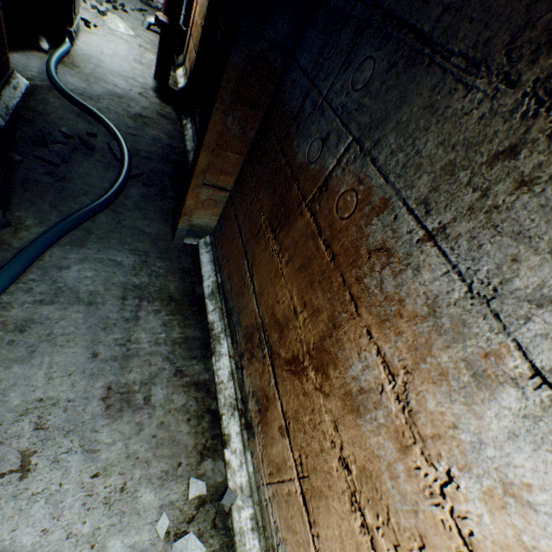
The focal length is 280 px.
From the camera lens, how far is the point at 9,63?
2506 millimetres

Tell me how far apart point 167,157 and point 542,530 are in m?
3.63

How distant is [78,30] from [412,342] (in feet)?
18.5

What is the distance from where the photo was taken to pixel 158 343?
72.4 inches

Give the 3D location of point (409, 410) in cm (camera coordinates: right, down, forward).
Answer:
(37, 38, 77)

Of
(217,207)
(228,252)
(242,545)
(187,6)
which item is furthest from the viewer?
(187,6)

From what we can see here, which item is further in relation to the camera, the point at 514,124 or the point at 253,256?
the point at 253,256

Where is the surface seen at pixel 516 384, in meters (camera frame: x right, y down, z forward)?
(0.50, 0.23, 0.58)

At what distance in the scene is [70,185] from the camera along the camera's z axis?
229 centimetres

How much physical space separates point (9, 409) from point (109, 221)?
1.42 metres

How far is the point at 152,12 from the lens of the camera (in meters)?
6.10

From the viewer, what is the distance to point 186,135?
3498mm

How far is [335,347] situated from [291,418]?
448 millimetres

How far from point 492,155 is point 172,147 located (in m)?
3.42

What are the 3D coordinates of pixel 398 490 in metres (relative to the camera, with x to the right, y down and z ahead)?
(0.35, 0.60, 0.78)

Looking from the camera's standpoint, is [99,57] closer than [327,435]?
No

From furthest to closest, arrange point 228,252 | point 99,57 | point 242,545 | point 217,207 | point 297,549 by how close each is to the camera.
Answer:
point 99,57
point 217,207
point 228,252
point 242,545
point 297,549

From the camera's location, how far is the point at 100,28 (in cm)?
437

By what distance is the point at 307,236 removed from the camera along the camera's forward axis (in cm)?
125

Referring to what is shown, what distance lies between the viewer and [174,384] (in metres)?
1.74

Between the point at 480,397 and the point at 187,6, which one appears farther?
the point at 187,6

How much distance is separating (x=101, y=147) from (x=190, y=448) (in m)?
2.82

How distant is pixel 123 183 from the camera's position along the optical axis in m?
2.46
